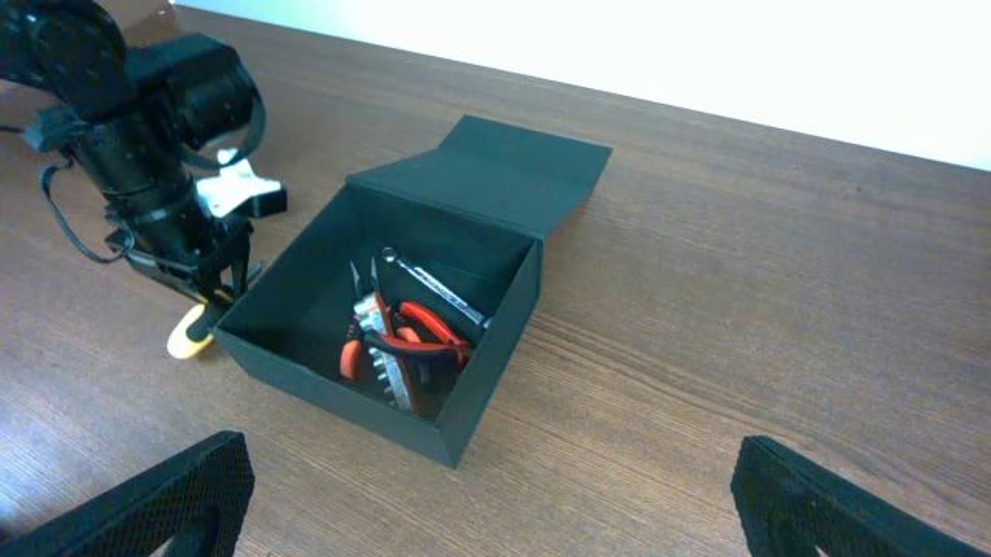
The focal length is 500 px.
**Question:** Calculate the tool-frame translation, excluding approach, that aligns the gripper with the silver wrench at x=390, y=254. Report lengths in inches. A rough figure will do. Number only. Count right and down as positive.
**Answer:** (-4, 5)

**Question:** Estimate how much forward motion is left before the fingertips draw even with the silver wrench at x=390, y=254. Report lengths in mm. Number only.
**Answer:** 406

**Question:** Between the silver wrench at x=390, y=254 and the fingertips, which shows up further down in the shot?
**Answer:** the fingertips

